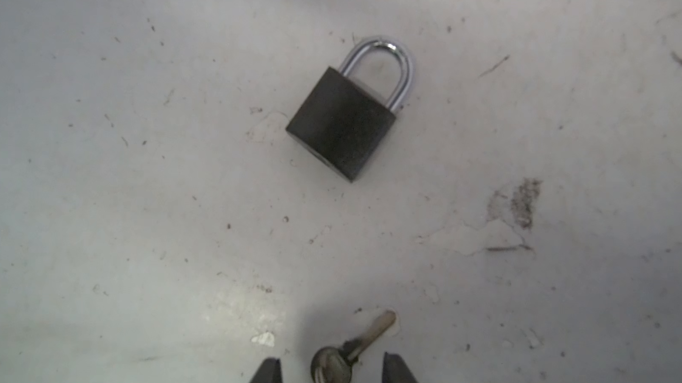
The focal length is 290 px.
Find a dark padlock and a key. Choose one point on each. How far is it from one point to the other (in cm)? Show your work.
Dark padlock: pixel (341, 122), depth ≈ 10.4 cm
Key: pixel (332, 359), depth ≈ 11.1 cm
Offset across the image ≈ 8.4 cm
Depth offset = 11.1 - 10.4 = 0.7 cm
Straight-line distance = √(offset across the image² + depth offset²) = √(8.4² + 0.7²) = 8.4 cm
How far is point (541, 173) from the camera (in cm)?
10.9
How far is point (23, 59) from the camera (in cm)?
12.7
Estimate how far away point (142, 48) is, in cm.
12.3
